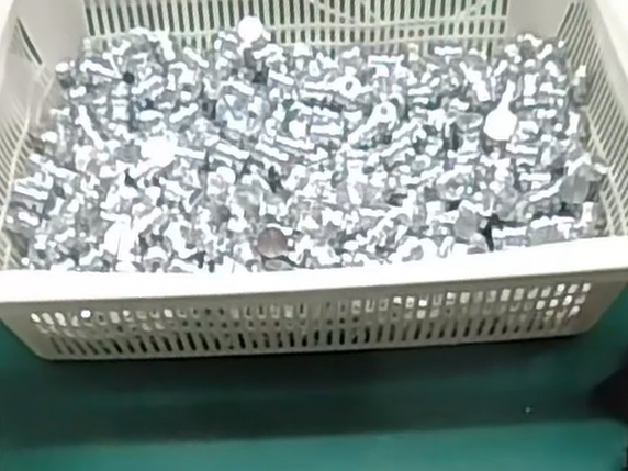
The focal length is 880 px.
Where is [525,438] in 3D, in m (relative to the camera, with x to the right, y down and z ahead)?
(0.092, 0.089, 0.377)

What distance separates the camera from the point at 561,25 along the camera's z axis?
0.487m

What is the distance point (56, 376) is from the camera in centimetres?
40.2

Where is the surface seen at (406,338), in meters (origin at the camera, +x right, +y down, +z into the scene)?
(0.042, 0.047, 0.396)

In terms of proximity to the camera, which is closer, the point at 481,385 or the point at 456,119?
the point at 481,385

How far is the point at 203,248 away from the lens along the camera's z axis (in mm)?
384

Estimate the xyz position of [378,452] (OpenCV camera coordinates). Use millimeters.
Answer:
(28, 94, 371)

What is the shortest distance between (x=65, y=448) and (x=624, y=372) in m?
0.255

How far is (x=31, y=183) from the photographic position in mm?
425

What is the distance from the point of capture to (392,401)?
385mm

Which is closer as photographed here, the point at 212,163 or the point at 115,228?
the point at 115,228

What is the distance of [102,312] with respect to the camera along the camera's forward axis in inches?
14.32

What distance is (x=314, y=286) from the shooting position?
0.360 metres

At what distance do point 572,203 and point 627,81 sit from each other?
59 millimetres

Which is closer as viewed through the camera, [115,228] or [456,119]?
[115,228]

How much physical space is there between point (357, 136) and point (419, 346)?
11.9 cm

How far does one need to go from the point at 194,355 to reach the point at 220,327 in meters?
0.030

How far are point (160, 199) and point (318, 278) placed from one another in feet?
0.322

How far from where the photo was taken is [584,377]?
39.6 cm

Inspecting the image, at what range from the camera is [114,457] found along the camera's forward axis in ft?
1.248

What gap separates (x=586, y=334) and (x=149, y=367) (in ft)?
0.669
